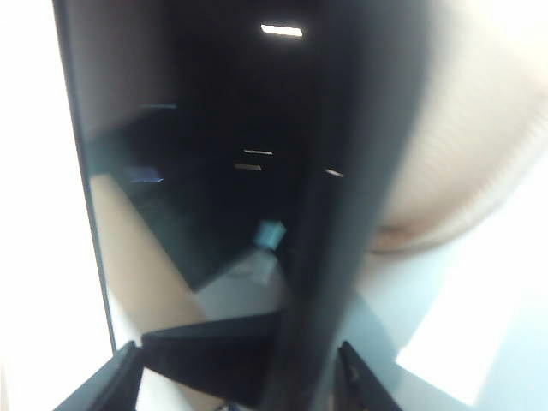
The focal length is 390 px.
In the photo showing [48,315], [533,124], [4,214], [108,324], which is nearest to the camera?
[533,124]

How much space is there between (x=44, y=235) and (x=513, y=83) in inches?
10.79

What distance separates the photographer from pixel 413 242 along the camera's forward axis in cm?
9.4

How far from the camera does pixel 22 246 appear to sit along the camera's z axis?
0.29 meters

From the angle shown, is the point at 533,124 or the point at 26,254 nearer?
the point at 533,124

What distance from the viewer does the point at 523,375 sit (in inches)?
3.04

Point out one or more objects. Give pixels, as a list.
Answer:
- phone (223, 171)

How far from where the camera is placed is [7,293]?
0.32m

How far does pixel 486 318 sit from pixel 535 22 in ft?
0.19

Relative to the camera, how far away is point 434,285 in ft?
0.29

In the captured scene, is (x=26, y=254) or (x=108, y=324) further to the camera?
(x=26, y=254)

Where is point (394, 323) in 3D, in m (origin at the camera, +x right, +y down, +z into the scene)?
(0.028, 0.029, 0.096)

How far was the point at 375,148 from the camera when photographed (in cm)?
10.3

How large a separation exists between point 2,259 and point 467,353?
363 millimetres

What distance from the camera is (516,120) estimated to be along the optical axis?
7.7 cm

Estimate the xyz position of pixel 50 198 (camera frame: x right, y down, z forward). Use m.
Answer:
(-0.147, -0.004, 0.252)

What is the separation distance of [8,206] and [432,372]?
344 mm

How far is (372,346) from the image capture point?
10.1cm
